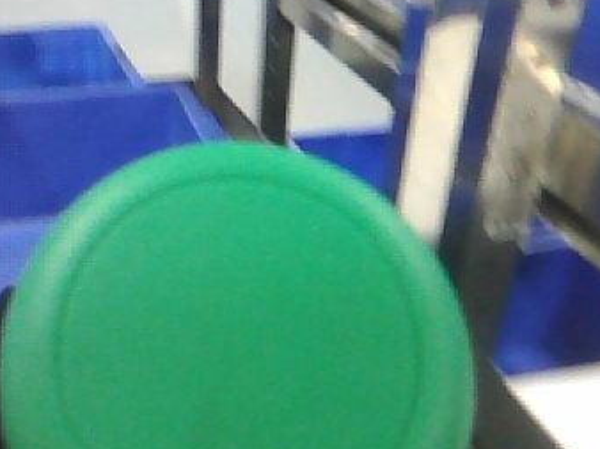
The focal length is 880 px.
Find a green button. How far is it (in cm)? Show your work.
Location: (240, 387)
Edges: (0, 363), (471, 363)
Size in pixels = 471 - 0 = 471 px
True size: about 4.2 cm
Distance from the camera = focal length * true size / size in pixels = 880 * 4.2 / 471 = 7.8 cm
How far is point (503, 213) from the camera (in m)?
0.72
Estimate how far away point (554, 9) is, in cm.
63.6
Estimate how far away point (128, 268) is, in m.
0.08
